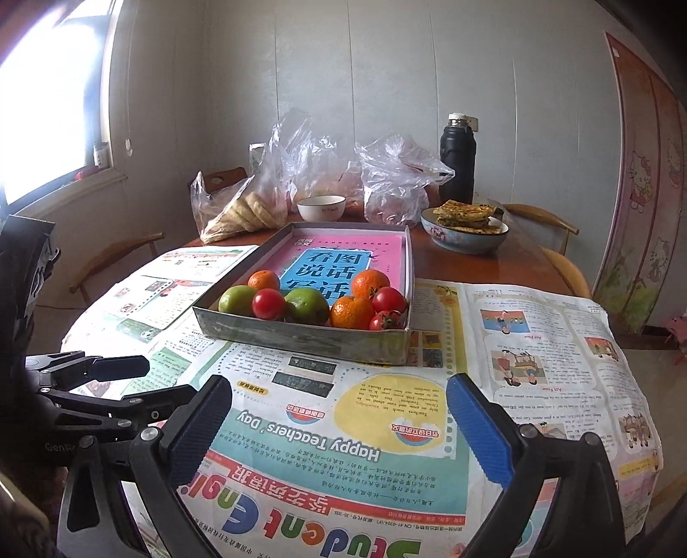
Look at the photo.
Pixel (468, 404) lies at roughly 8.9 centimeters from the camera.
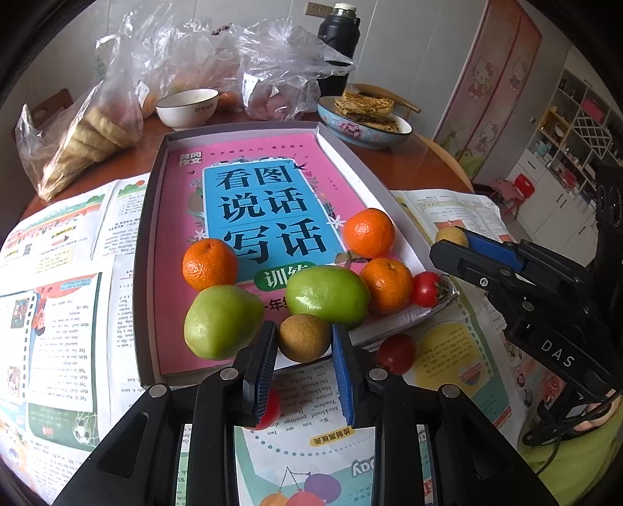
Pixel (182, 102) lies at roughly 33.1 centimeters from the camera.
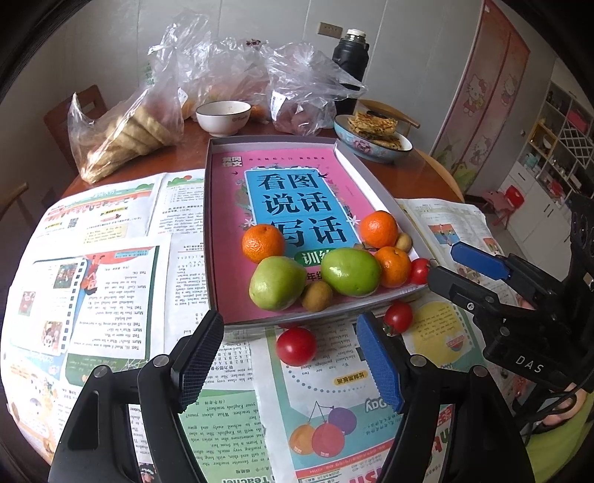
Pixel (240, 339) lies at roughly 17.6 centimeters from the camera.
